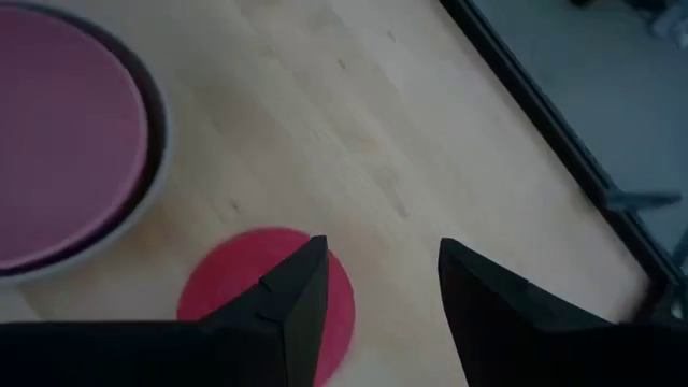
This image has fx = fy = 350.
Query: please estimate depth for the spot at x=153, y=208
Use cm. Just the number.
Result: 27.2
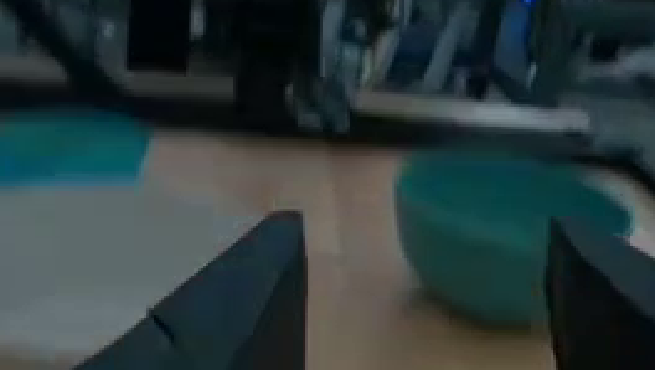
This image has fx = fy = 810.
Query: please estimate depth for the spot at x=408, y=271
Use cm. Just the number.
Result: 55.2
